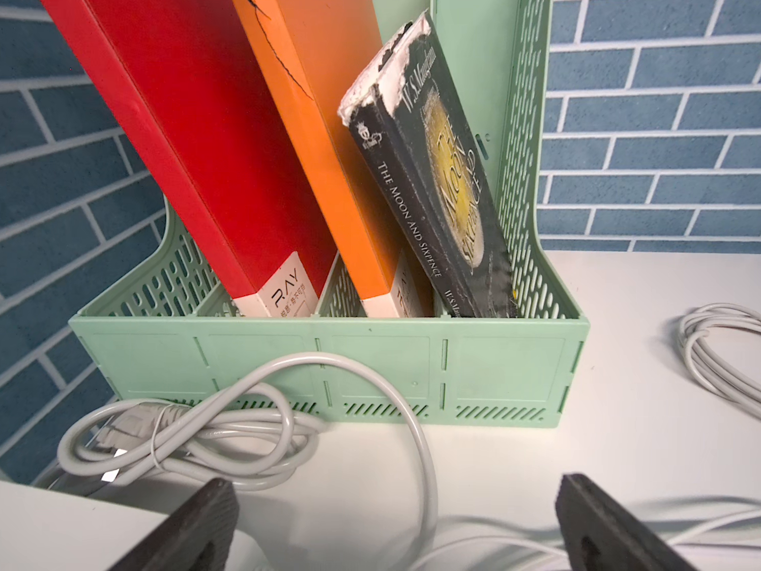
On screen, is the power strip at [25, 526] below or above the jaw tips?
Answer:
below
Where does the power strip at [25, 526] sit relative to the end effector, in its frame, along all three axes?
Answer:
left 16.8 centimetres, down 7.3 centimetres and forward 2.7 centimetres
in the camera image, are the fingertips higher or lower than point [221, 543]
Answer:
higher
